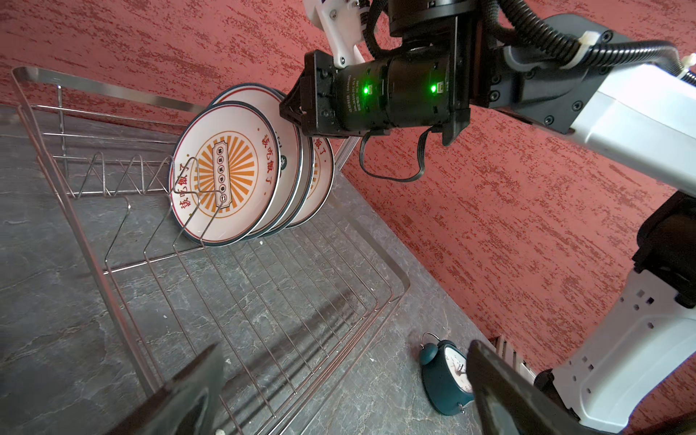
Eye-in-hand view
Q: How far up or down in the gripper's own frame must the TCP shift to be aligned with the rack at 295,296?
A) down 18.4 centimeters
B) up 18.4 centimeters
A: A)
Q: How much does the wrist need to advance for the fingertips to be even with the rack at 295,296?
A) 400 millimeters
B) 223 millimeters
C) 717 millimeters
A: B)
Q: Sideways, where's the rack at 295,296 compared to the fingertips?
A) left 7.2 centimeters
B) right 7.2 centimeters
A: A)
